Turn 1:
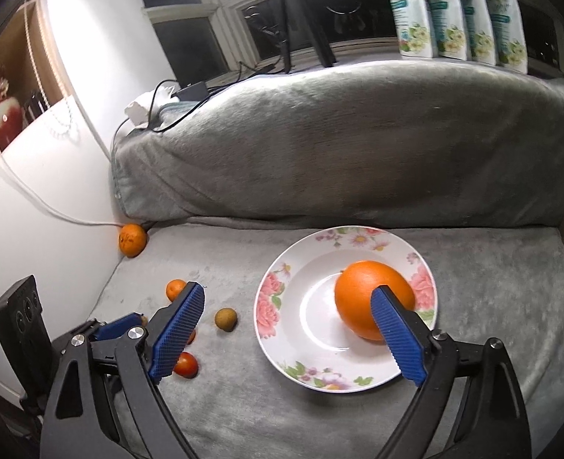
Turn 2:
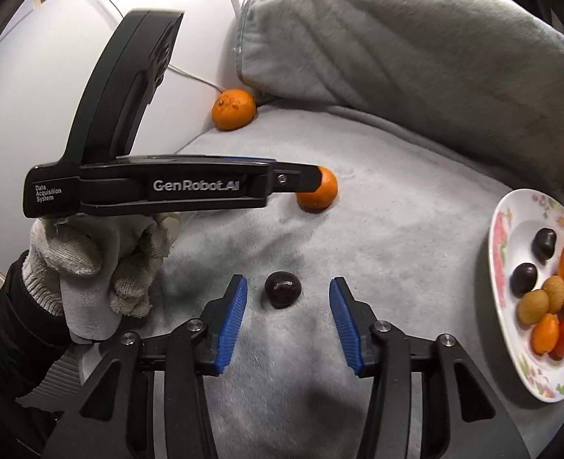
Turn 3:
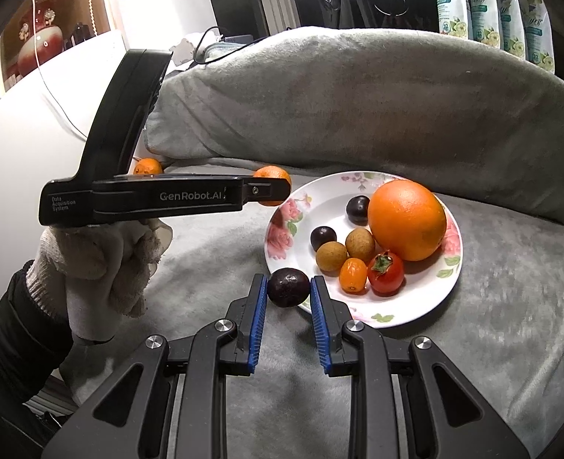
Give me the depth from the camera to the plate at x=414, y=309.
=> About 13.1 cm.
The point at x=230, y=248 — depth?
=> About 25.1 cm.
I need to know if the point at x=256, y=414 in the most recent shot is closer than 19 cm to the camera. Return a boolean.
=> True
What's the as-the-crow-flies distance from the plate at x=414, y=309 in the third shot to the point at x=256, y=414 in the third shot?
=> About 13.3 cm.
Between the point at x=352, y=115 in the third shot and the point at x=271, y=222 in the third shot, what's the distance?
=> About 15.0 cm.
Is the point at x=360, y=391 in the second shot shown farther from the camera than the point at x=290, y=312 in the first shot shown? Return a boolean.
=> False
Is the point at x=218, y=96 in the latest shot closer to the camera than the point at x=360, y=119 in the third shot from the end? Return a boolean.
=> False
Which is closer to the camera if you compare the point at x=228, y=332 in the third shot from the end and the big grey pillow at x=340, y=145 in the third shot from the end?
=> The big grey pillow at x=340, y=145 in the third shot from the end.
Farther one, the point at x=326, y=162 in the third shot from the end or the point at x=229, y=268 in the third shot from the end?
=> The point at x=229, y=268 in the third shot from the end.
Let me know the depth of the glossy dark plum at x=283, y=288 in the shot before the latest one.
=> About 13.9 cm.
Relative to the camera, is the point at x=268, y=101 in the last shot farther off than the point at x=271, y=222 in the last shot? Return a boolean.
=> True
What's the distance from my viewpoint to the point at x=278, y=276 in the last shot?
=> About 12.2 cm.
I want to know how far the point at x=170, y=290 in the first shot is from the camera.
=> About 28.7 cm.
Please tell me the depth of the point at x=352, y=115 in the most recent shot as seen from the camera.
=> About 22.5 cm.
